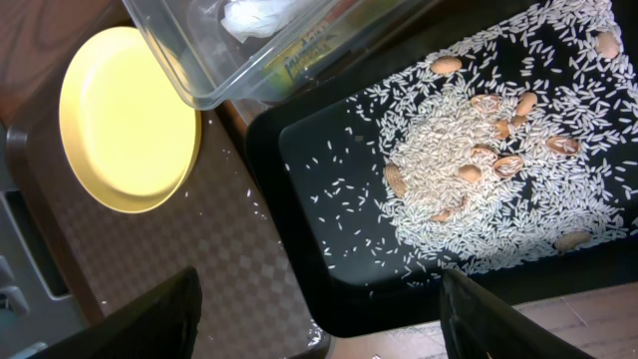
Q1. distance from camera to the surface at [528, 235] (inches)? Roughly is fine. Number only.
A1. 9

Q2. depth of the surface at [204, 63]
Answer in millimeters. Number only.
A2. 234

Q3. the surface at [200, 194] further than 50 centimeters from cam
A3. no

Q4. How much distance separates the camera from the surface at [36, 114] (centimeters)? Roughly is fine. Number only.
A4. 39

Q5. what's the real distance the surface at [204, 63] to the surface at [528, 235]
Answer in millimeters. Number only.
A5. 265

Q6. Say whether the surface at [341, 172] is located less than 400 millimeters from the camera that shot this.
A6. yes

